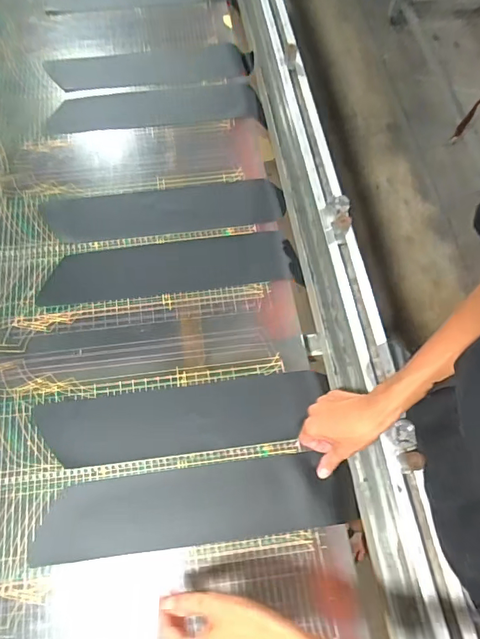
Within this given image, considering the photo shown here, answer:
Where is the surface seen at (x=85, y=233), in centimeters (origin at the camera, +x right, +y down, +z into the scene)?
(-28.0, -15.1, 73.6)

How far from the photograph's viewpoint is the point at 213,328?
0.679m

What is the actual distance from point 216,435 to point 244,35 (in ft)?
3.033

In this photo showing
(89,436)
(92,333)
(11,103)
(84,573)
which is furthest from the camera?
(11,103)

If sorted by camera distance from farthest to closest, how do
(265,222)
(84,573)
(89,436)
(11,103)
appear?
(11,103) > (265,222) > (89,436) > (84,573)

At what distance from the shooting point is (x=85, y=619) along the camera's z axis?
48.9cm

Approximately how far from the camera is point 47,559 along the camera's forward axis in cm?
50.5

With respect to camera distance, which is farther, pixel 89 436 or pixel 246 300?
pixel 246 300

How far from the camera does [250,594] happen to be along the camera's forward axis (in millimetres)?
512

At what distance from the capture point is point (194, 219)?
758 millimetres

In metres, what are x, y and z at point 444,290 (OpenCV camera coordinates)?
(0.729, -0.097, 1.550)

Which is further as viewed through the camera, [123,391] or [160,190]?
[160,190]

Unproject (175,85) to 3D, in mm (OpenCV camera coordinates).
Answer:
(-144, -502, 931)

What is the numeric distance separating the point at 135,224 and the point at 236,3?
71.4 cm

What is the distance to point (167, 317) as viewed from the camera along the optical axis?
26.79 inches

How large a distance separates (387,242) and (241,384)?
128.7 cm

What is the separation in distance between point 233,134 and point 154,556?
2.539 ft

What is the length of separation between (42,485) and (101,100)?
2.619 feet

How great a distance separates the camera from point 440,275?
1.625m

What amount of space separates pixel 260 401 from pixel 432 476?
24.7cm

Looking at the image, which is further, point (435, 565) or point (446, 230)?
point (446, 230)

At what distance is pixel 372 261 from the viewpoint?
1622 mm

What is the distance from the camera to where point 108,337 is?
25.97 inches
